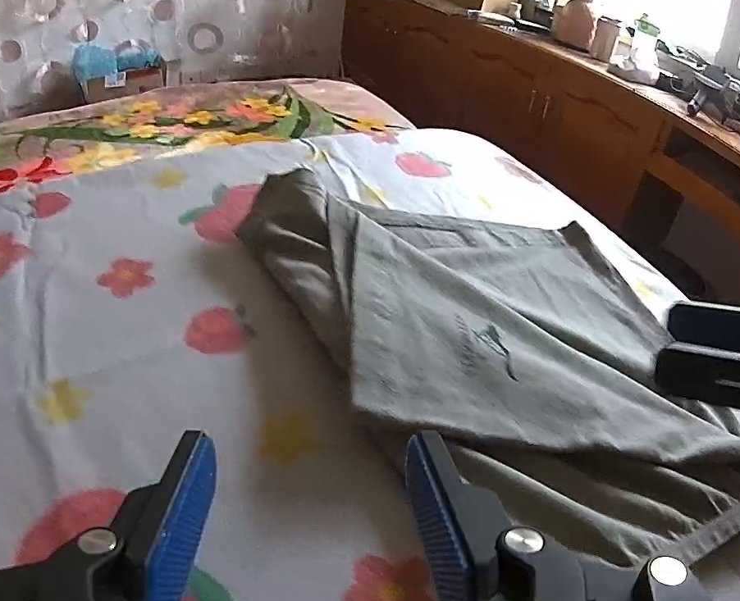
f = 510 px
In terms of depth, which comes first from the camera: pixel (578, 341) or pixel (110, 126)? pixel (578, 341)
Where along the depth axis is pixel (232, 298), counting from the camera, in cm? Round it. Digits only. 26
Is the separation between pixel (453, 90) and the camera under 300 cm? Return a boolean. True
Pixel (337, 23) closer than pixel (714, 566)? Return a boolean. False
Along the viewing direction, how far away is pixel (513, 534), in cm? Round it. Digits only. 8
